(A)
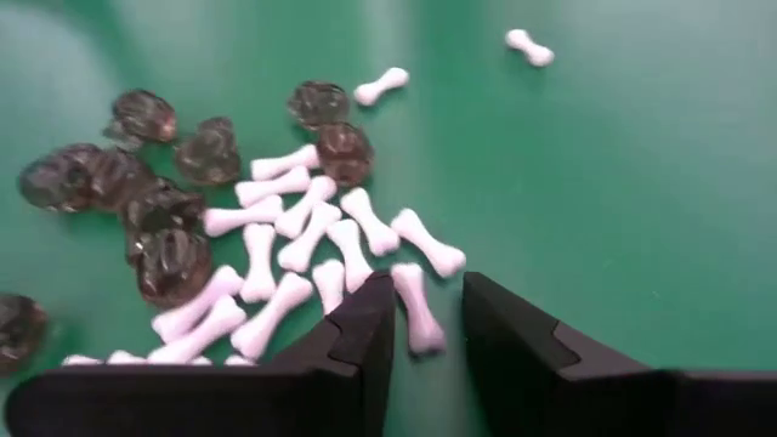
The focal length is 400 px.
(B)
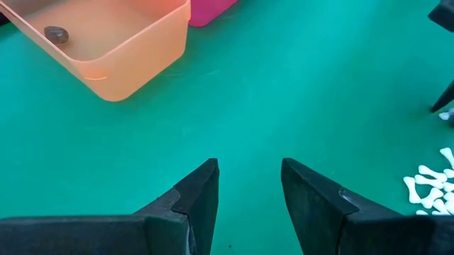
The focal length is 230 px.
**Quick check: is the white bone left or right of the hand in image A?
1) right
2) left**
2

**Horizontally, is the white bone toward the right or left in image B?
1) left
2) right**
2

